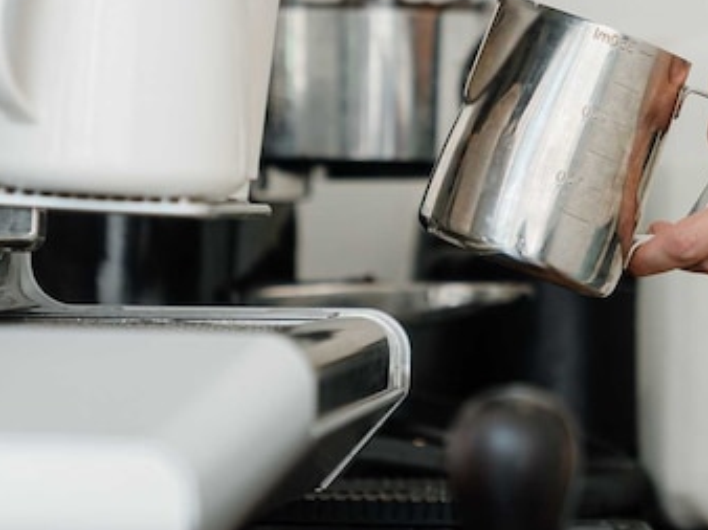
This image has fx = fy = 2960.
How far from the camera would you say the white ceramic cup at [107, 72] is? The camera is 40.0 in from the white ceramic cup at [107, 72].
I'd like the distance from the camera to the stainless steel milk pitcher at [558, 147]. About 46.7 in from the camera.
